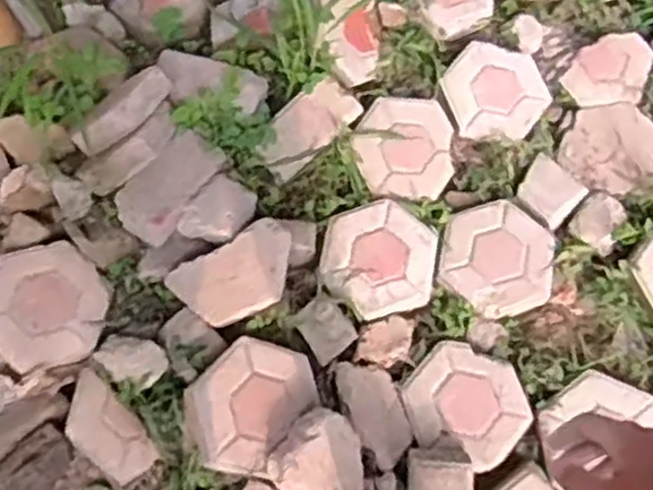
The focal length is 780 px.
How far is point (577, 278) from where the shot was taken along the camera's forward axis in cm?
142.2

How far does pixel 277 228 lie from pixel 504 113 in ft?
1.617

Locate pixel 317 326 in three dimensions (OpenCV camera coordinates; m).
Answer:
(-0.015, 0.137, 1.368)

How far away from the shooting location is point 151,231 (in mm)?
1358

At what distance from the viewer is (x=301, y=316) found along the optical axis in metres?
1.372

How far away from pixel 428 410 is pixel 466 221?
1.119 feet

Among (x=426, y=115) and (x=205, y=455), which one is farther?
(x=426, y=115)

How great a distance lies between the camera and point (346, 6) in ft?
4.848

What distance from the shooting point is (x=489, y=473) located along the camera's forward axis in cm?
132.8

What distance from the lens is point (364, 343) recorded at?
1.365m

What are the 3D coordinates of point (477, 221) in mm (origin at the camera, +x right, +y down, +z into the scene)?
(275, -45, 1424)

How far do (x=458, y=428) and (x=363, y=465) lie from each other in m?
0.165

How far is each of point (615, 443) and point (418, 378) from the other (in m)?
0.758

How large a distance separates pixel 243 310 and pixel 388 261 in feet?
0.879

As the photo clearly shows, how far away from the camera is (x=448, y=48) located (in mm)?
1527

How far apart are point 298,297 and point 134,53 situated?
1.880 feet

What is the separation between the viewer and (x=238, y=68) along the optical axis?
4.790 feet

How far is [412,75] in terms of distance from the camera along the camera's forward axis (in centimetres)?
152.0

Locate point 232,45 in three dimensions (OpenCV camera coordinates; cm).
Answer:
(-17.8, -37.9, 146.0)

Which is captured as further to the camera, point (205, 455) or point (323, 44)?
point (323, 44)
